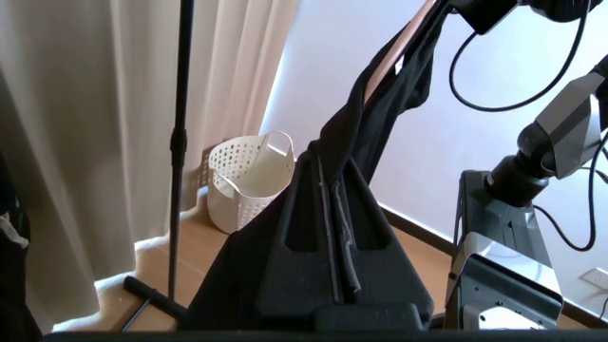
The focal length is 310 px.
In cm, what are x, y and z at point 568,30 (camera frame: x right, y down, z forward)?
(91.0, -47.9, 103.6)

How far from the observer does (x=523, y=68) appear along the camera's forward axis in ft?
3.734

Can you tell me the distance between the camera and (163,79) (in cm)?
75.0

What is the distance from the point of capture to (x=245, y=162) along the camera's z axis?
58.69 inches

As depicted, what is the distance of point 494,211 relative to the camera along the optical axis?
577 millimetres

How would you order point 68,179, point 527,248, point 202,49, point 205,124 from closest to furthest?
point 527,248 < point 68,179 < point 202,49 < point 205,124

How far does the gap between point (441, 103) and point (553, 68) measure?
0.387m

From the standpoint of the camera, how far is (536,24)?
106.1 centimetres

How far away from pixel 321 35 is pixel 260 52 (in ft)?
0.938

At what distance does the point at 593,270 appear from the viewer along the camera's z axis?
4.916 ft

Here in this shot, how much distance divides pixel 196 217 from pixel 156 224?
13.04 inches

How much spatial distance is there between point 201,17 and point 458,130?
3.696ft

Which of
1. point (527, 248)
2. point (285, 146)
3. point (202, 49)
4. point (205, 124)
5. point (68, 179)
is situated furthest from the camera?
point (285, 146)

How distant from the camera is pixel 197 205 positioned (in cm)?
146.9

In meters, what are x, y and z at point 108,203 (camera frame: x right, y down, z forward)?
(-0.516, 0.086, 0.821)

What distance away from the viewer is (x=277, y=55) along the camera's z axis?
140.8cm

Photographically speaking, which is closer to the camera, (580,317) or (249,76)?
(249,76)

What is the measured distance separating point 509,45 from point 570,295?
139.3cm

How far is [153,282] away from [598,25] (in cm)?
177.0

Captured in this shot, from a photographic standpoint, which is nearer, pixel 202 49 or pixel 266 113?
pixel 202 49

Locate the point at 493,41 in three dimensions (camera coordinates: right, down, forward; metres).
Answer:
(0.716, -0.485, 1.133)

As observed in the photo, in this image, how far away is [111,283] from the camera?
3.667 ft

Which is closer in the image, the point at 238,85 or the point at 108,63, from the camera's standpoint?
the point at 108,63
